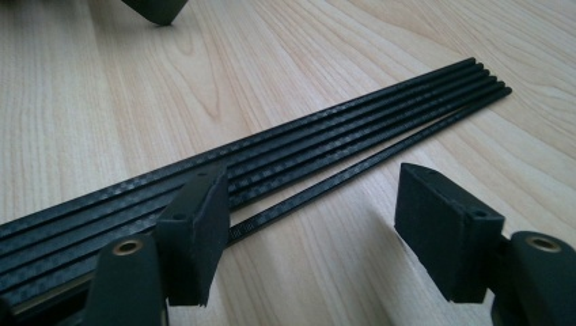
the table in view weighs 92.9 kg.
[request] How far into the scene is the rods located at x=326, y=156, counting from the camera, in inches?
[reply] 4.8 inches.
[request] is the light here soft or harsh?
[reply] soft
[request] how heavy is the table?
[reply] 92.9 kg
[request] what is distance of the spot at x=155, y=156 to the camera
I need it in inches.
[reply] 4.9 inches.
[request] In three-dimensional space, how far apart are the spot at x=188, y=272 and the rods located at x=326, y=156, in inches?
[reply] 2.9 inches.
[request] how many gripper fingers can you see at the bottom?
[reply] two
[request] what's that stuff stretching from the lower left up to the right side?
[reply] it's a bunch of thin black rods laid side by side.
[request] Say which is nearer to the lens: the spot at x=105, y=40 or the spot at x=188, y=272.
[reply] The spot at x=188, y=272.
